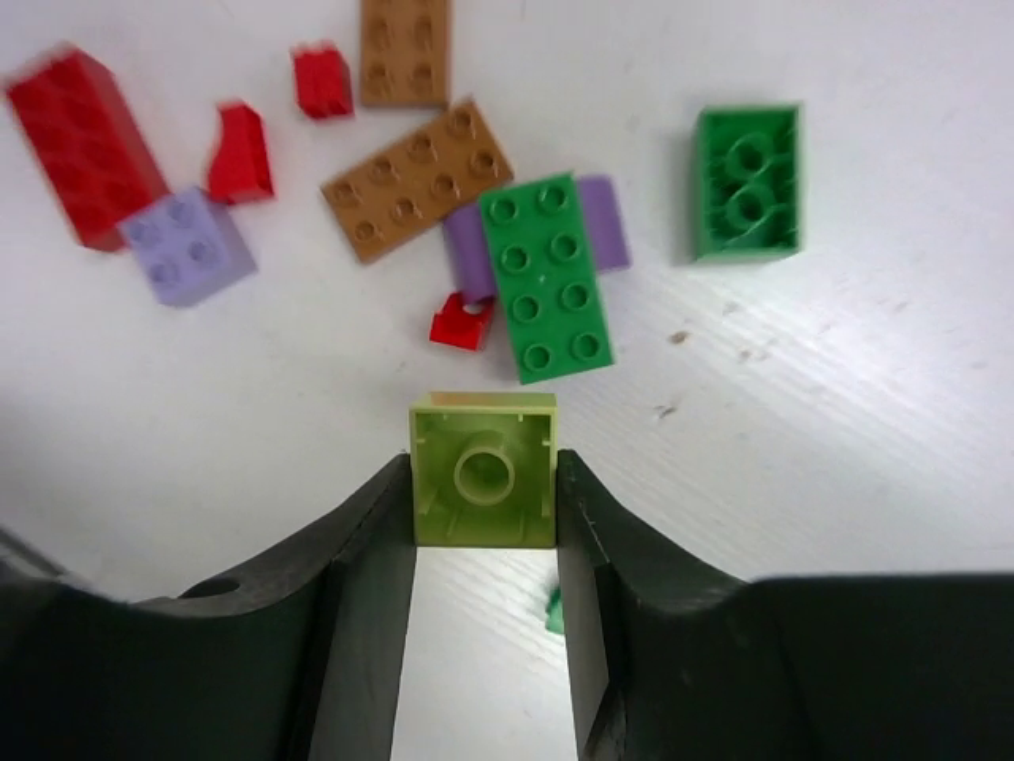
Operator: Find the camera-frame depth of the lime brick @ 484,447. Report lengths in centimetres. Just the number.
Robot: 12.5
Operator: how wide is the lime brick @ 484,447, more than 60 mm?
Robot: no
